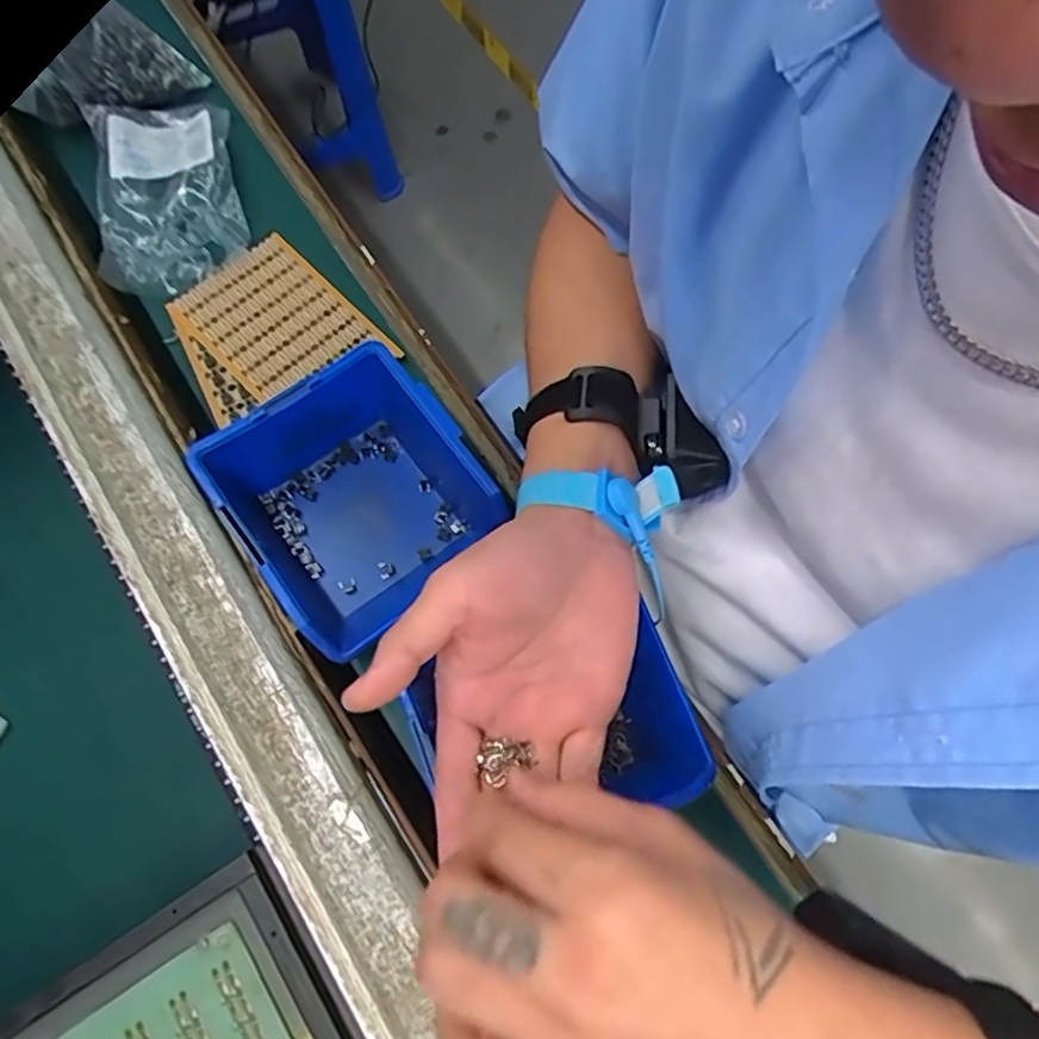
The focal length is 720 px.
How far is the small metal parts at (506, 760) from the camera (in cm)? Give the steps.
Endpoints: (476, 763), (537, 763)
Actual size ≈ 2.6 cm
Size in pixels = 537 − 476 = 61 px
Depth = focal length × actual size ÷ size in pixels = 720 × 2.6 ÷ 61 = 30.7 cm
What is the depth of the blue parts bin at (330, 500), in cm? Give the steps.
Endpoints: (253, 410), (397, 621)
Actual size ≈ 14.1 cm
Size in pixels = √((397 − 253)² + (621 − 410)²) = 255 px
Depth = focal length × actual size ÷ size in pixels = 720 × 14.1 ÷ 255 = 39.8 cm
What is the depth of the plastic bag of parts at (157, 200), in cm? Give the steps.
Endpoints: (167, 109), (167, 297)
Actual size ≈ 12.6 cm
Size in pixels = 297 − 109 = 188 px
Depth = focal length × actual size ÷ size in pixels = 720 × 12.6 ÷ 188 = 48.3 cm
